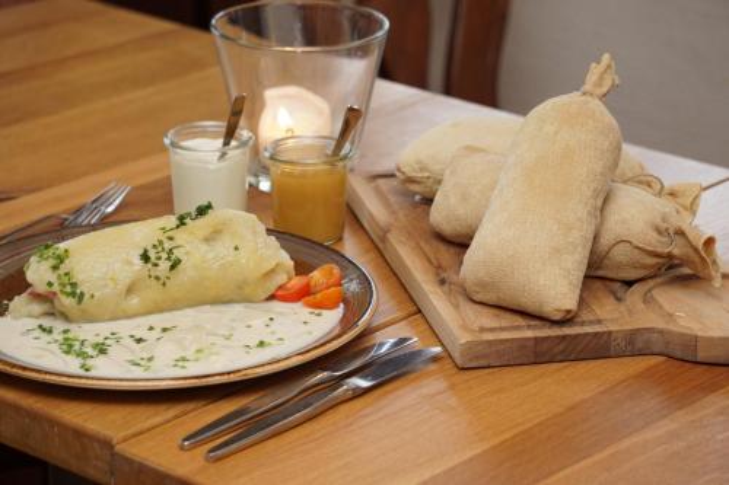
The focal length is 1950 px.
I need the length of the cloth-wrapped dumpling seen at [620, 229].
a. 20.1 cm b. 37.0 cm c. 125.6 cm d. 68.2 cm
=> a. 20.1 cm
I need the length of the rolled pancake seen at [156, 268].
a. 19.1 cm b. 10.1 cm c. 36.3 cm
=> a. 19.1 cm
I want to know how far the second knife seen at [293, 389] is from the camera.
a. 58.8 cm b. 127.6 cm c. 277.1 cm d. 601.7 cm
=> b. 127.6 cm
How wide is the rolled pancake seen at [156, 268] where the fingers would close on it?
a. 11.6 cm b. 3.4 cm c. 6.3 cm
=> c. 6.3 cm
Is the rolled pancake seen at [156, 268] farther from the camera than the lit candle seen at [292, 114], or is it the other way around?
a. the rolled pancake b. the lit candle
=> b. the lit candle
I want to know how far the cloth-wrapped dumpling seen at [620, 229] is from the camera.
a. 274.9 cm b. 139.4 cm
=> b. 139.4 cm
